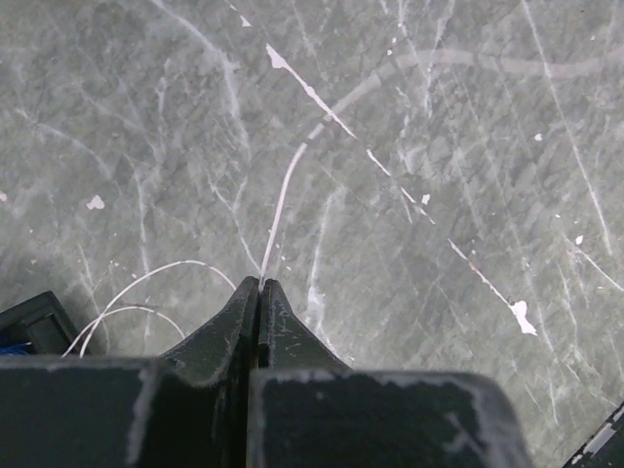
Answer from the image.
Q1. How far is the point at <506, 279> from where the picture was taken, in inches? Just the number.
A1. 14.4

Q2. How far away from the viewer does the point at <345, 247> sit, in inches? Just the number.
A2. 13.5

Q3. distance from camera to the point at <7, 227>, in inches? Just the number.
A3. 11.7

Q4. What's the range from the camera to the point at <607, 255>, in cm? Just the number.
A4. 38.2

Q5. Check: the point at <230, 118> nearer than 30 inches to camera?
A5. yes

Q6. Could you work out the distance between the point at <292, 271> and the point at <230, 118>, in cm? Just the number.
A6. 12.9

